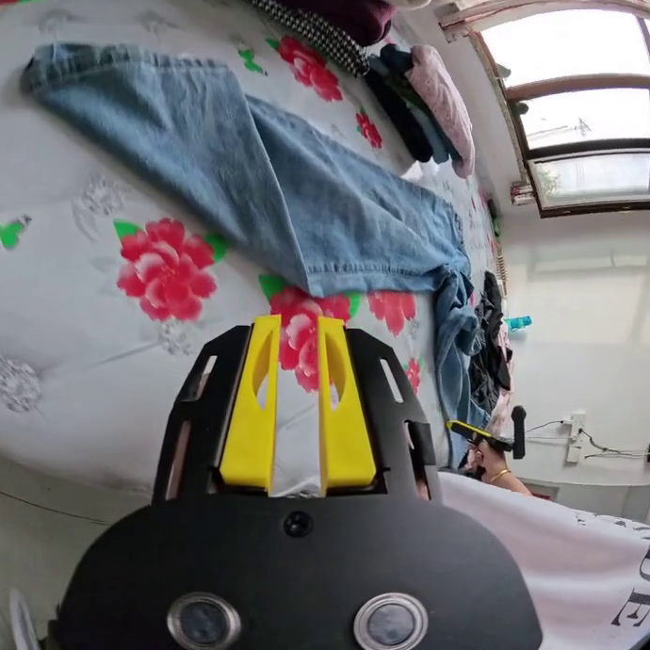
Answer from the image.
1. Which is the more distant of pixel (300, 475) and pixel (336, 453)? Use a full sentence.
Out of pixel (300, 475) and pixel (336, 453), the one further from the camera is pixel (300, 475).
2. So how far away from us is pixel (424, 262) in this picture in meters? Use a full sentence.
The distance between the lens and pixel (424, 262) is 0.460 m.
3. ok so pixel (368, 92) and pixel (162, 155), which one is further away from the camera in this shot
Use a full sentence.
Comparing how far pixel (368, 92) and pixel (162, 155) are from the camera, the farther is pixel (368, 92).
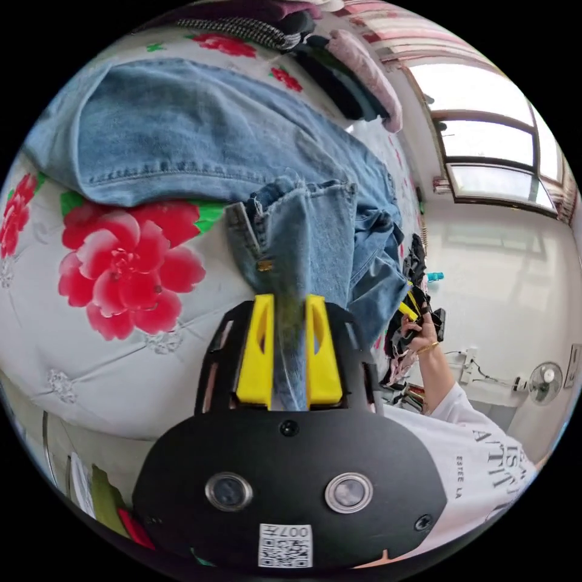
4. Which is the more distant of pixel (174, 192) and pixel (333, 361)? Use a full sentence.
Out of pixel (174, 192) and pixel (333, 361), the one further from the camera is pixel (174, 192).
5. So how far away from us is pixel (268, 196) in this picture in meters? Use a full sentence.
The distance between the lens and pixel (268, 196) is 0.156 m.
6. ok so pixel (200, 266) and pixel (328, 376), which one is further away from the camera in this shot
Use a full sentence.
Comparing how far pixel (200, 266) and pixel (328, 376) are from the camera, the farther is pixel (200, 266).
